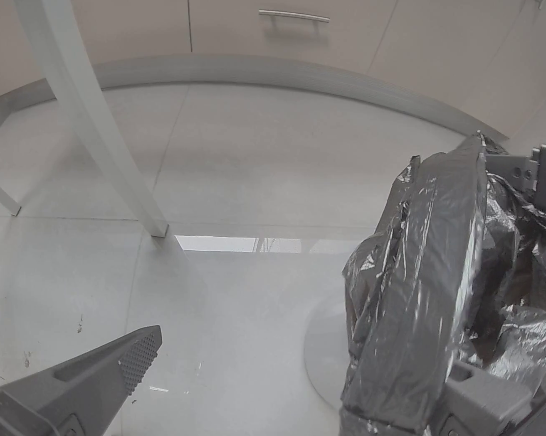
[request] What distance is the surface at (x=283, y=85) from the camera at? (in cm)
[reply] 60.4 cm.
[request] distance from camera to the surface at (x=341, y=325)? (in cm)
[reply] 29.9 cm.
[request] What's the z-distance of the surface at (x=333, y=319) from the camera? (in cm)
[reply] 30.1 cm.
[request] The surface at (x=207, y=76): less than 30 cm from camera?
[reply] Nope.
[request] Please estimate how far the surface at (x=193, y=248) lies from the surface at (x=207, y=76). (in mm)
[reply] 529 mm.
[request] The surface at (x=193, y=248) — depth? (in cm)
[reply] 32.3 cm.
